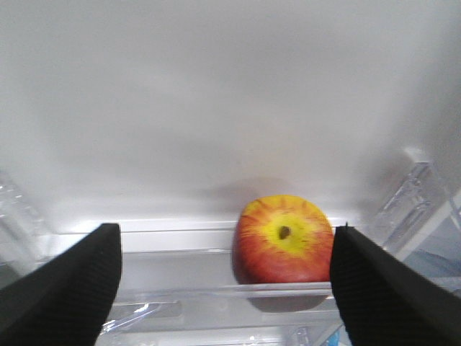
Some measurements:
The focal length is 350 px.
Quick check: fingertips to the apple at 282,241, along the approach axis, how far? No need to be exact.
9cm
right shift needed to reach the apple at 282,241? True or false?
true
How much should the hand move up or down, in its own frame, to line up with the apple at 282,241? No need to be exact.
down: 5cm
